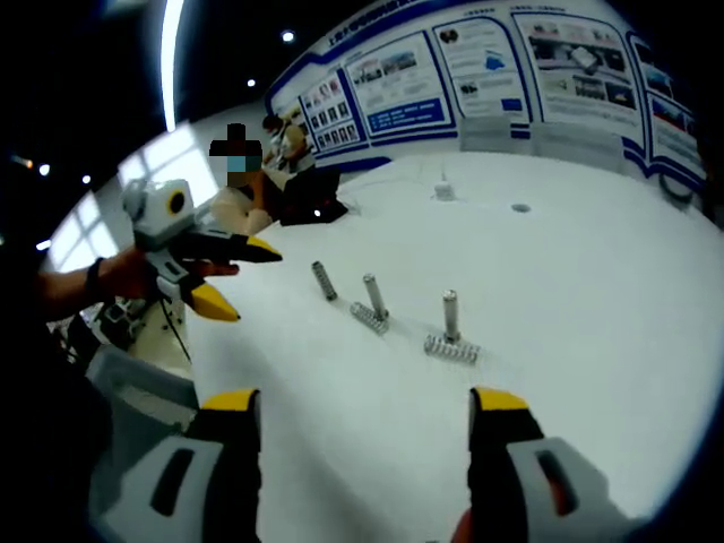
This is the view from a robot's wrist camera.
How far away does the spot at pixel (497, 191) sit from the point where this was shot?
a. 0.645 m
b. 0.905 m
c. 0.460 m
c
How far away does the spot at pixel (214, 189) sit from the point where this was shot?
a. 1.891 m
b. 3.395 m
b
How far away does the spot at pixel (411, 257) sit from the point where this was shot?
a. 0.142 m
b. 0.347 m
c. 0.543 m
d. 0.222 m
b
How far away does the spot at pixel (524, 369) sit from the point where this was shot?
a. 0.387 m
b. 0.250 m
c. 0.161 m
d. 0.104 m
c
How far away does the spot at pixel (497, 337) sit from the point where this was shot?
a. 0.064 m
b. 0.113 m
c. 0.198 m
c
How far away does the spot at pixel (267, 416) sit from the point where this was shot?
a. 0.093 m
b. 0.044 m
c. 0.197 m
c
